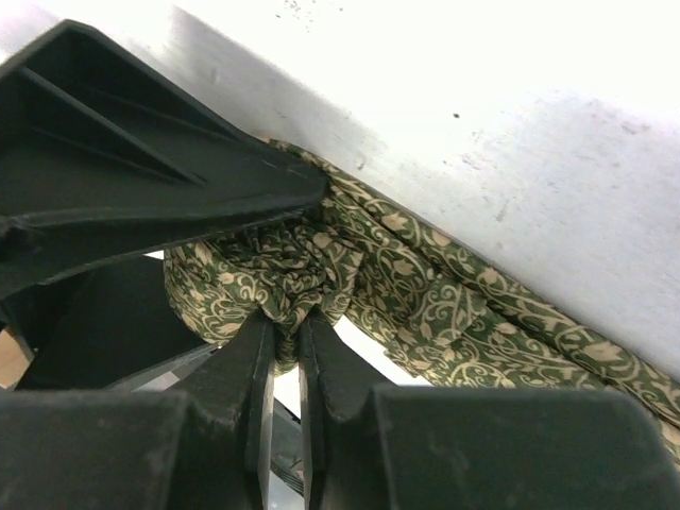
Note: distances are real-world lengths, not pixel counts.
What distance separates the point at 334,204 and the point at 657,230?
0.252 feet

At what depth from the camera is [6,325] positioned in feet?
0.461

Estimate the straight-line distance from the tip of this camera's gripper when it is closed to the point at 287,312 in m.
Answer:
0.019

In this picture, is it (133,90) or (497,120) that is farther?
(133,90)

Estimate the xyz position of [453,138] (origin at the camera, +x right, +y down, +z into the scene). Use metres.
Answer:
(0.025, -0.026, 0.106)

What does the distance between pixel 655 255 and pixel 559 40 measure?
47 millimetres

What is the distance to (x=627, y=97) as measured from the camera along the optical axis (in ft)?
0.270

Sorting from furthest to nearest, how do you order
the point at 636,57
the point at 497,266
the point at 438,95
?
the point at 497,266 → the point at 438,95 → the point at 636,57

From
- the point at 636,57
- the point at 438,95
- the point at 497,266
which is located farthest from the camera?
the point at 497,266

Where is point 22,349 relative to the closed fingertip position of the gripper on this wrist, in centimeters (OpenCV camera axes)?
(-9.3, 1.5, 0.1)

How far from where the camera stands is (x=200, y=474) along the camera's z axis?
0.140 feet

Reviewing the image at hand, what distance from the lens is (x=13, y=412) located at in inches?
1.17

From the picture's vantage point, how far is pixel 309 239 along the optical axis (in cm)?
14.1

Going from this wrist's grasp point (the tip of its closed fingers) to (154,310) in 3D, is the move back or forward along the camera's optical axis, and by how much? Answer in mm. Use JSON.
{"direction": "forward", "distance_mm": 22}

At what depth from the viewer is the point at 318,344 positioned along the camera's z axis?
0.104m

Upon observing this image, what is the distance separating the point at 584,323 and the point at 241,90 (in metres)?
0.113

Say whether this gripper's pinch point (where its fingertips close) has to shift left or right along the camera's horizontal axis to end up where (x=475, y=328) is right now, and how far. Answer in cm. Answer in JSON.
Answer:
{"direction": "right", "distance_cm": 5.5}

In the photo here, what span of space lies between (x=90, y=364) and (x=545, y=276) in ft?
0.476

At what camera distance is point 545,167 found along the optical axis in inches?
3.88

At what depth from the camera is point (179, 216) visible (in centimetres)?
10.5

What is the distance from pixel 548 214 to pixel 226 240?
0.085 meters

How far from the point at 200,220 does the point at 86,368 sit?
0.083 meters

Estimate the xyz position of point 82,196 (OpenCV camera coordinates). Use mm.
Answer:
(-59, -14, 101)

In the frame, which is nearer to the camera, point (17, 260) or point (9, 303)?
point (17, 260)

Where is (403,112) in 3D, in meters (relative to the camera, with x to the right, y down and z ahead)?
(0.015, -0.033, 0.109)

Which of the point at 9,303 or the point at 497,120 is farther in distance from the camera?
the point at 9,303

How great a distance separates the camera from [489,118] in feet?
0.324
